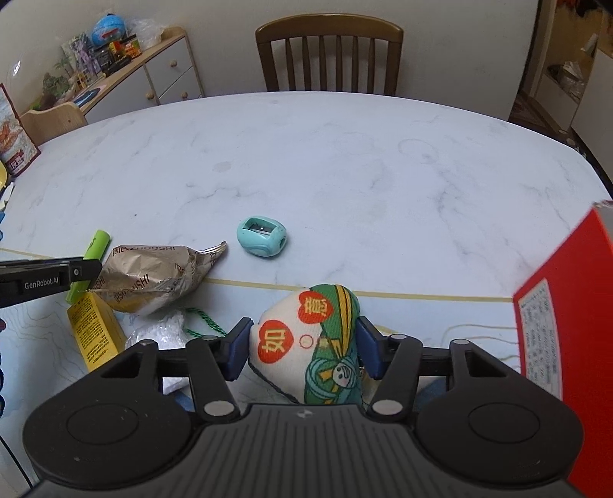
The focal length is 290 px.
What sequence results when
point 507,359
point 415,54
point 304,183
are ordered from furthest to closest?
point 415,54, point 304,183, point 507,359

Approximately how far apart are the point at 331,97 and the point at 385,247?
0.831 feet

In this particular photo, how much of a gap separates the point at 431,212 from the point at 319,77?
0.848 m

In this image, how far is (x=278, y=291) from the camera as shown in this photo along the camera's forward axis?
8.07 inches

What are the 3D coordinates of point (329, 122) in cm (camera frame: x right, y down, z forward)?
(3.1, -15.9, 31.7)

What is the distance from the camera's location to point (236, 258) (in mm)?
223

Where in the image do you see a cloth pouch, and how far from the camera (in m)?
(310, 341), 0.112 m

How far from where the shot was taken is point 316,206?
246 mm

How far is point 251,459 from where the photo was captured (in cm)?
4.1

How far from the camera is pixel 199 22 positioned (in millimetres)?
727

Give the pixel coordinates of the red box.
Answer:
[567, 326]

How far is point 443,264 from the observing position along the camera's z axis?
205mm

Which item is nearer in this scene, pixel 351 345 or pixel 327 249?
pixel 351 345

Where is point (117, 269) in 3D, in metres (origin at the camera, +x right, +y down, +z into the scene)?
(-0.119, 0.009, 0.156)

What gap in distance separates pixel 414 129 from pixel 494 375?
31.2cm

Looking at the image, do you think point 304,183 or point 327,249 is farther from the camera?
point 304,183

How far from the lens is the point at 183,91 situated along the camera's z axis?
84.8 cm

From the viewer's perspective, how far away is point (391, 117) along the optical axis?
318 millimetres

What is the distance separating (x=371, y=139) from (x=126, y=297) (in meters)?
0.280
